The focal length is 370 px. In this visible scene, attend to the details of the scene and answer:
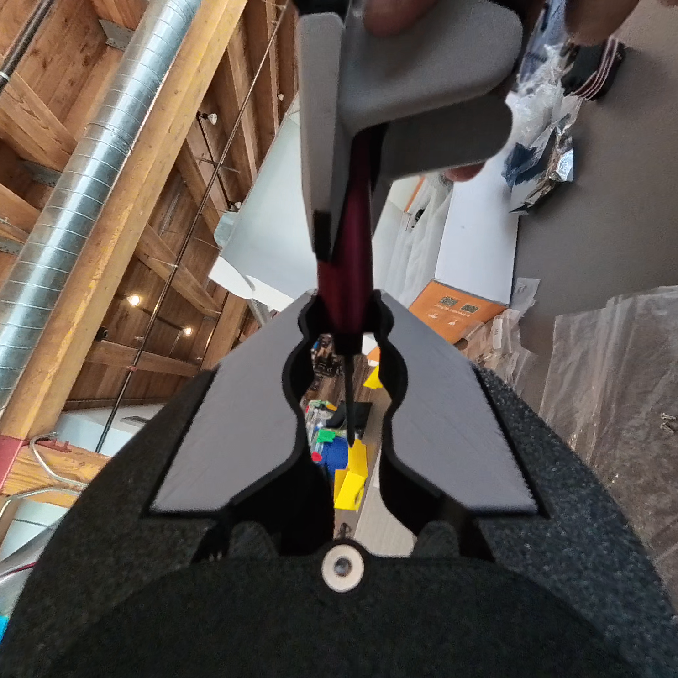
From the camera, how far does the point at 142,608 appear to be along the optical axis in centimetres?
4.9

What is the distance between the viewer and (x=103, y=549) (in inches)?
2.33

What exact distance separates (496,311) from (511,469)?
35.0cm

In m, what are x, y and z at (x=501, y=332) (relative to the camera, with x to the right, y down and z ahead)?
(0.156, -0.007, 0.344)

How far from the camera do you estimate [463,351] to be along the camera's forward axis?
444 mm

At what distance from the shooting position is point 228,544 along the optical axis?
0.066m

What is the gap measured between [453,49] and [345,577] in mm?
123

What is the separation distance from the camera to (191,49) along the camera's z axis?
2874 millimetres

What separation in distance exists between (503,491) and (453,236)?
366 millimetres

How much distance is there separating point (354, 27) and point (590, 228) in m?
0.274

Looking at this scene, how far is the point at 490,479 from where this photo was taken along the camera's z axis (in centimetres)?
6.8

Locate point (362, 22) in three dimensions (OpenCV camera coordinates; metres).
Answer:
(0.007, -0.089, 0.100)

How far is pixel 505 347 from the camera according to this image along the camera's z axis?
1.121ft

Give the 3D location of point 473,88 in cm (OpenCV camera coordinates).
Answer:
(3.6, -6.7, 9.5)

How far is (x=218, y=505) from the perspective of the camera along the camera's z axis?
0.212 ft

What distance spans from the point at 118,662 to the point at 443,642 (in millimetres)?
38

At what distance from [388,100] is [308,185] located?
0.032 metres

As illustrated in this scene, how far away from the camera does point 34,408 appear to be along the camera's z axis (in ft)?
7.984
